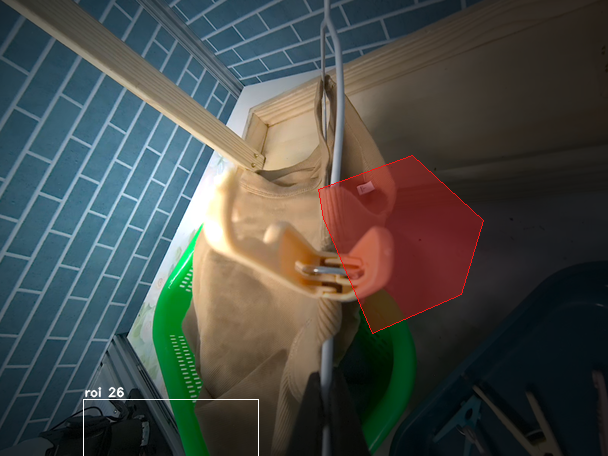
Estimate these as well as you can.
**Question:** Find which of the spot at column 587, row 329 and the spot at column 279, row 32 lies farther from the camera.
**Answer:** the spot at column 279, row 32

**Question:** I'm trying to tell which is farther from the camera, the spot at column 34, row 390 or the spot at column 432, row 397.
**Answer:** the spot at column 34, row 390

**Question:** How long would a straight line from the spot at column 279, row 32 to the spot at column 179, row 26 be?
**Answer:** 280 millimeters

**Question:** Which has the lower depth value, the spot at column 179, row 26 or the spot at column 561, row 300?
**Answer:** the spot at column 561, row 300

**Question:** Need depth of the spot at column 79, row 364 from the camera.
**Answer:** 668 millimeters

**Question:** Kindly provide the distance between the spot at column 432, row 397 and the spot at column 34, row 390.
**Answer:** 860 millimeters

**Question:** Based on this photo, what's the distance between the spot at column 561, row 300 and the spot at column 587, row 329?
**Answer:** 25 millimeters

